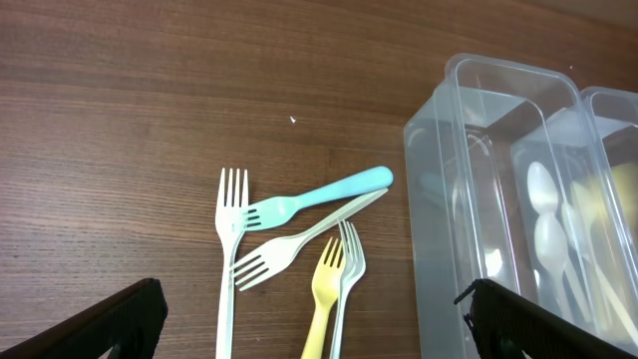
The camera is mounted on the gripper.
Operator: When you look at this picture and think about how far things are from the camera, which would you say is nearer, pixel (133, 220) or pixel (370, 202)?
Robot: pixel (133, 220)
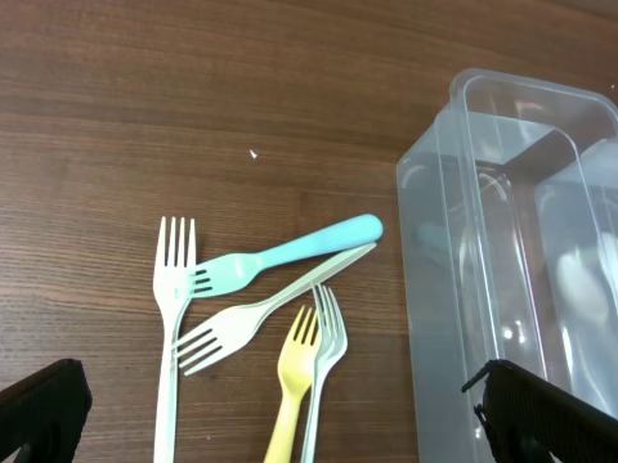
Operator: When you look at this picture and think about how far things are from the camera, which would you say is nearer, pixel (260, 39) or pixel (349, 344)?
Robot: pixel (349, 344)
